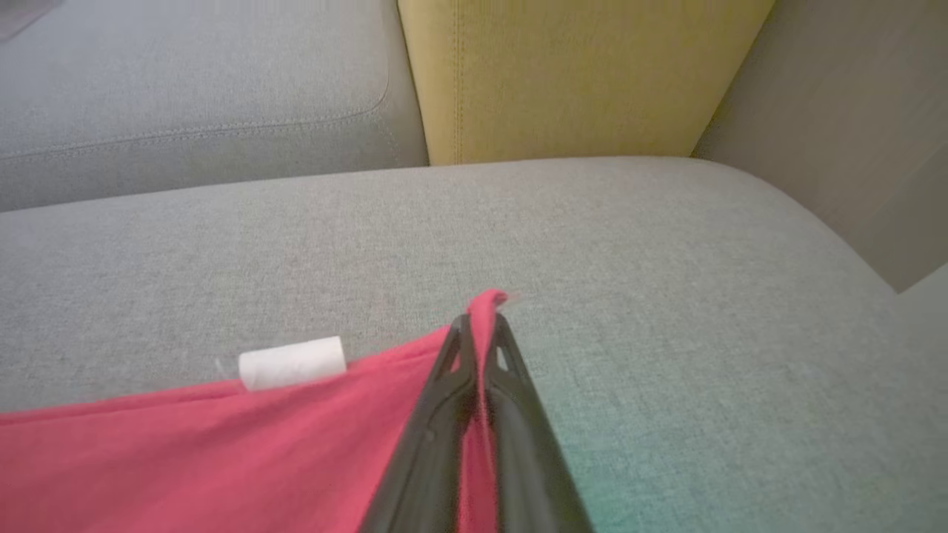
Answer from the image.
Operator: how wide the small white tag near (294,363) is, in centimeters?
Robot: ~1.7 cm
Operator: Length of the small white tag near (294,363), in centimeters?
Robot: ~4.1 cm
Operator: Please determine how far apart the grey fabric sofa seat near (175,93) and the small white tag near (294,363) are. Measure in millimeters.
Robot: ~376 mm
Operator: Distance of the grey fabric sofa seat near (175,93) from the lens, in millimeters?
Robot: ~350 mm
